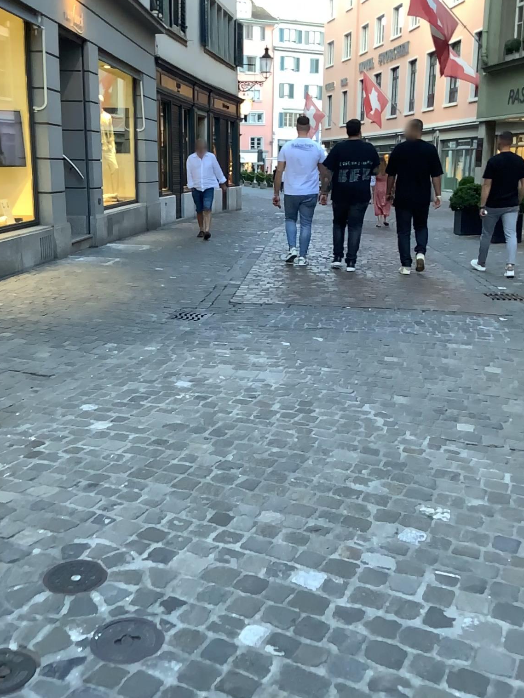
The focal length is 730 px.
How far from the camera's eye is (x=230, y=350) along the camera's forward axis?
15.6ft

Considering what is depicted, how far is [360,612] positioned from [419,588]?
23cm

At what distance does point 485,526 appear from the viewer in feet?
8.44

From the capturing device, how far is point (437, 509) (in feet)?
8.83

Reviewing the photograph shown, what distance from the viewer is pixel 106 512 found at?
2601mm

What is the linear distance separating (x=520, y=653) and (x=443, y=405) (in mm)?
1998

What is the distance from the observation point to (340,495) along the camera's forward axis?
9.14ft

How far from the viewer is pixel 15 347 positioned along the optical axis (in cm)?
487

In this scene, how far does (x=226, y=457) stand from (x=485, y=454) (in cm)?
113

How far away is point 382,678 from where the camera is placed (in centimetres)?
181

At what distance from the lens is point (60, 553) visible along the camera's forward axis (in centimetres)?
233

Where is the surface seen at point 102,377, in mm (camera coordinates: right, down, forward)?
(-909, 166, 4193)

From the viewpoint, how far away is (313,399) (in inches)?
152

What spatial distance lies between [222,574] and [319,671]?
0.49 metres

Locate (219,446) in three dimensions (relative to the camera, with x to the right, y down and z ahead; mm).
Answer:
(-185, 428, 3226)

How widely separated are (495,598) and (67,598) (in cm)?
122

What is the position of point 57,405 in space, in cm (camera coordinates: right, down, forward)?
(-104, 29, 374)
